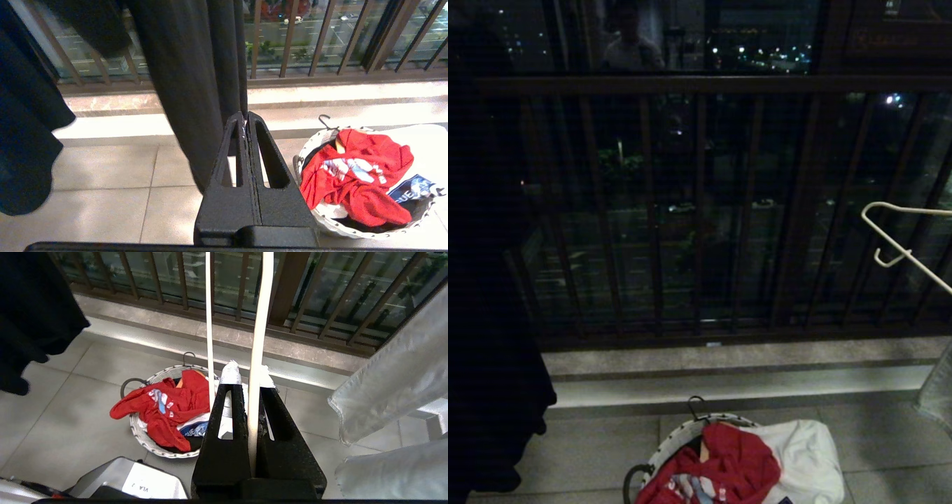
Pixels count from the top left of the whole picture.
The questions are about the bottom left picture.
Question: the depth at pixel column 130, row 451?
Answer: about 1048 mm

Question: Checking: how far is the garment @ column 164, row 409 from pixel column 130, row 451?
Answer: about 452 mm

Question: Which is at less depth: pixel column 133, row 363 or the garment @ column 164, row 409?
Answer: the garment @ column 164, row 409

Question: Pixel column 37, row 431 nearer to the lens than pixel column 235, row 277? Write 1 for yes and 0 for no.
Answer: 0

